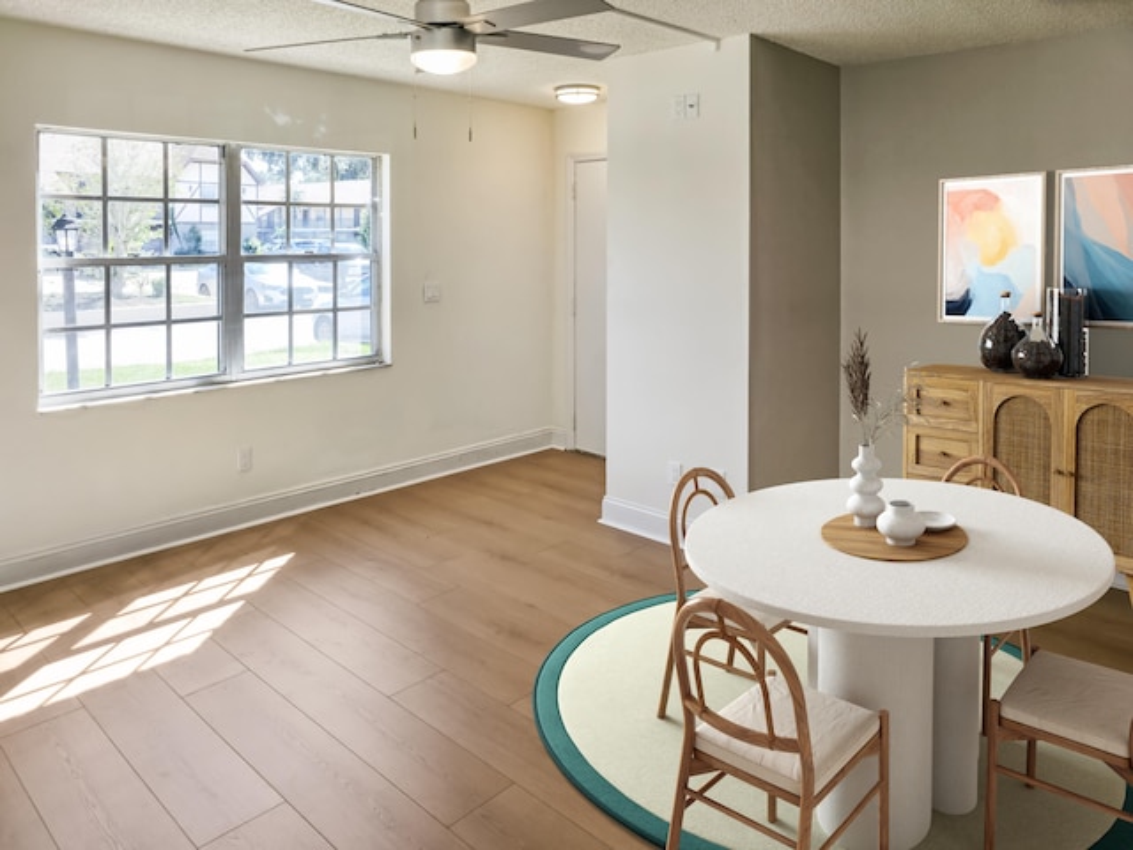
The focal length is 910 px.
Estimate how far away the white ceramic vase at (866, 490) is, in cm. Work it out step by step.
Opposite edges: (866, 444), (865, 527)
True size ≈ 22.7 cm
Apparent size = √((866 - 865)² + (527 - 444)²) = 83 px
Distance from the camera = focal length · true size / apparent size = 910 · 22.7 / 83 = 248.9 cm
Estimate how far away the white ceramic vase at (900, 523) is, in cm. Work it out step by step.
Opposite edges: (875, 526), (925, 526)
True size ≈ 12.6 cm
Apparent size = 925 - 875 = 50 px
Distance from the camera = focal length · true size / apparent size = 910 · 12.6 / 50 = 229.3 cm
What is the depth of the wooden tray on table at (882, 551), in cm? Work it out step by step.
Opposite edges: (820, 531), (967, 545)
True size ≈ 38.4 cm
Apparent size = √((967 - 820)² + (545 - 531)²) = 148 px
Distance from the camera = focal length · true size / apparent size = 910 · 38.4 / 148 = 236.1 cm
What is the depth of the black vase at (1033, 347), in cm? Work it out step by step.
Opposite edges: (1037, 315), (1037, 378)
True size ≈ 26.0 cm
Apparent size = 378 - 315 = 63 px
Distance from the camera = focal length · true size / apparent size = 910 · 26.0 / 63 = 375.6 cm
